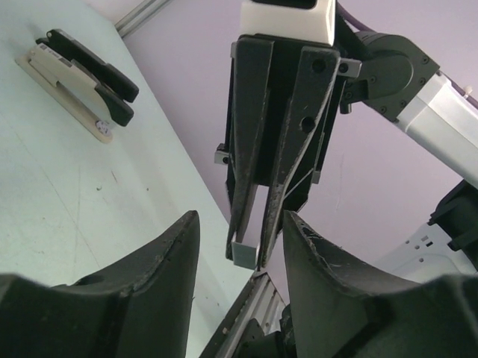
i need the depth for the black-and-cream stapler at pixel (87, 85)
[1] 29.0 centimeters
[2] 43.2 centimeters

2

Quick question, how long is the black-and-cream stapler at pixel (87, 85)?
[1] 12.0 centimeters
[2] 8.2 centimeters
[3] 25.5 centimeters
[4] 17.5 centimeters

4

